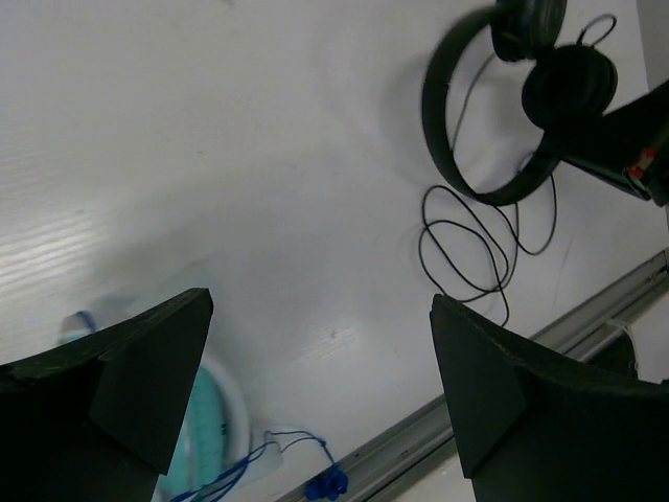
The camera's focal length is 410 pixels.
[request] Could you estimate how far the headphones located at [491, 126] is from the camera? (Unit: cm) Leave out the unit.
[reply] 42.4
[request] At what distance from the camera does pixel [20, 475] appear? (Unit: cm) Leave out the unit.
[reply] 6.5
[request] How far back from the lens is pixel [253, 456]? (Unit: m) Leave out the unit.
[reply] 0.279
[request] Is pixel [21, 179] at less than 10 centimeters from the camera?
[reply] no
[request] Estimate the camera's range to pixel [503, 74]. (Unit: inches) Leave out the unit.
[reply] 16.9
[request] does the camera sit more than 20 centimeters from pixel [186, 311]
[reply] no
